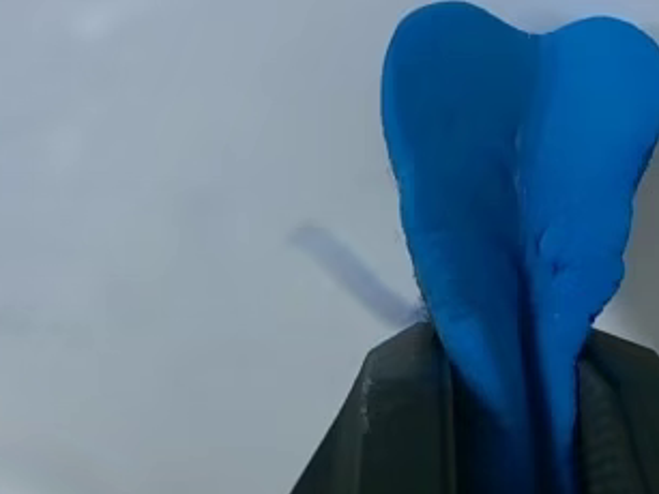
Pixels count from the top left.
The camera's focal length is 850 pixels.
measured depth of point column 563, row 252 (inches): 3
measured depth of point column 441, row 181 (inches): 4
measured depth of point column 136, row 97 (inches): 6
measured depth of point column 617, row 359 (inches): 3
